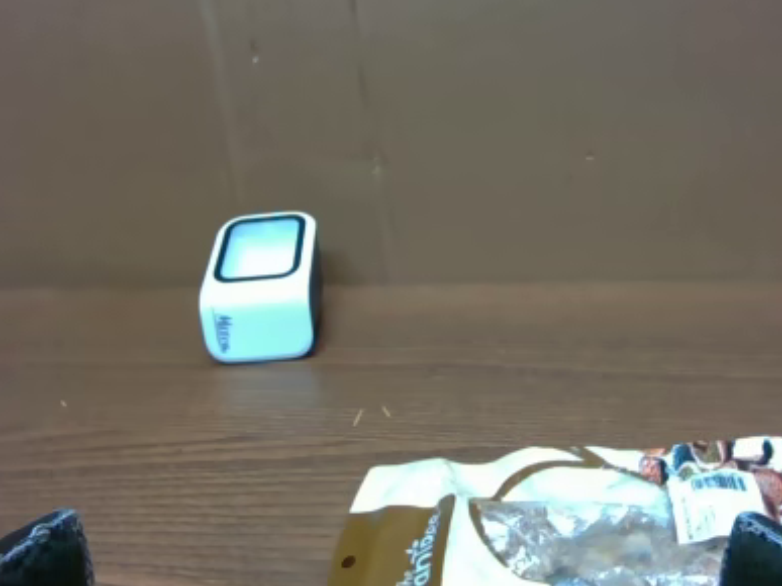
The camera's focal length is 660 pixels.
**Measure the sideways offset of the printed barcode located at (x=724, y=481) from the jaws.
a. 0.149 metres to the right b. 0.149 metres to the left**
a

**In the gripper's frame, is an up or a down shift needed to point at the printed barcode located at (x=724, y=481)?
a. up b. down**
b

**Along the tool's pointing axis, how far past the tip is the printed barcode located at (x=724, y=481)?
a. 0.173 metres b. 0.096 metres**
a

